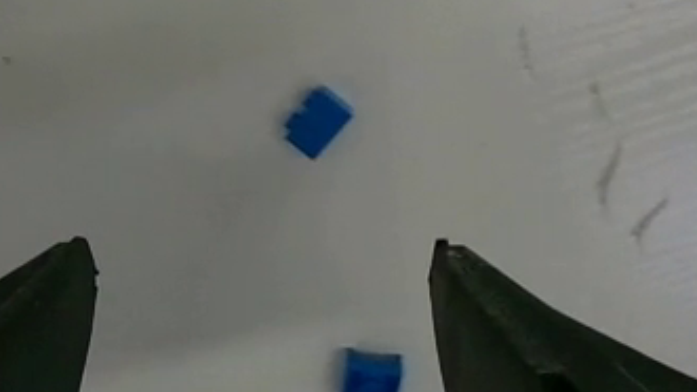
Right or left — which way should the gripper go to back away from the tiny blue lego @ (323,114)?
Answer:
Left
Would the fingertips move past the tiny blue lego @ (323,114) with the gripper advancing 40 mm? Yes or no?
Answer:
No
